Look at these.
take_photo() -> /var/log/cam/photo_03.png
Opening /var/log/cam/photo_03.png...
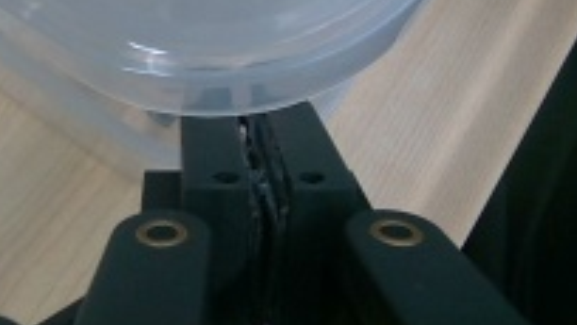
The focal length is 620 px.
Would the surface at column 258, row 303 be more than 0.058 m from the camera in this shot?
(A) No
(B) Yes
B
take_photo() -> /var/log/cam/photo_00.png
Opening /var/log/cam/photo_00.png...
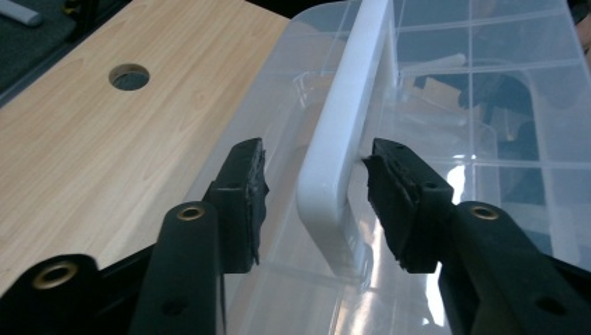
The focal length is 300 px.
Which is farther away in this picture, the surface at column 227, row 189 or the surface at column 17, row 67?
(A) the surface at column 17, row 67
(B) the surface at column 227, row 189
A
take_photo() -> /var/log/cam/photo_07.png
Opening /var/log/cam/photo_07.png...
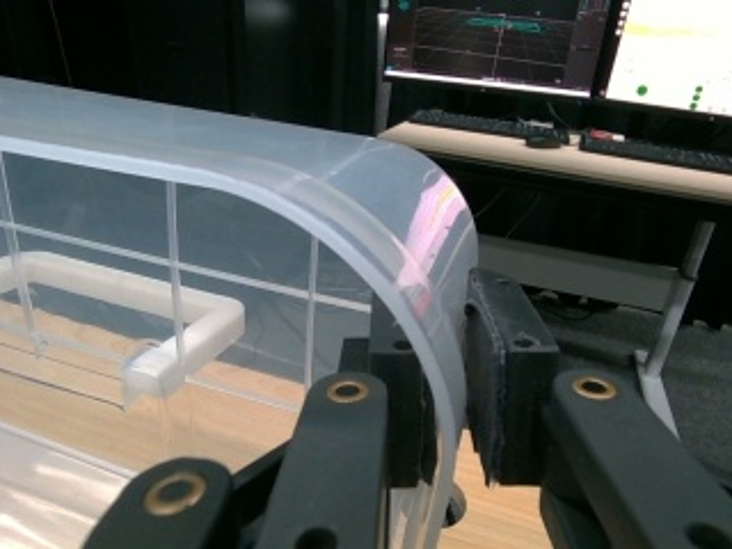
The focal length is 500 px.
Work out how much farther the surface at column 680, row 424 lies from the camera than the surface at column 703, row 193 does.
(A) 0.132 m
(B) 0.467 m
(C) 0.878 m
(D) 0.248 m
B
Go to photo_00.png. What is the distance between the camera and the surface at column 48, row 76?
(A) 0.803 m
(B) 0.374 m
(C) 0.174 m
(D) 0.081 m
B
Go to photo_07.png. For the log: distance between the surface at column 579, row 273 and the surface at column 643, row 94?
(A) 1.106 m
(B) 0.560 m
B
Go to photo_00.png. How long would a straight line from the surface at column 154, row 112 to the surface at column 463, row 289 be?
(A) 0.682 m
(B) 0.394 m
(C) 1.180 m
B
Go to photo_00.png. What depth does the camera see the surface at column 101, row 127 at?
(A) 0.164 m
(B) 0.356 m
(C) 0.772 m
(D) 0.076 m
B
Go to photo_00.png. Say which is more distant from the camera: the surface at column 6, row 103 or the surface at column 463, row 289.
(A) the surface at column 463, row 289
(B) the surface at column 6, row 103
B
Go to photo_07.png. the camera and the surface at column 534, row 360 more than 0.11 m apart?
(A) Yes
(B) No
B
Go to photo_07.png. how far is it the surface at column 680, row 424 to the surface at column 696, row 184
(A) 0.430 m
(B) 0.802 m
B
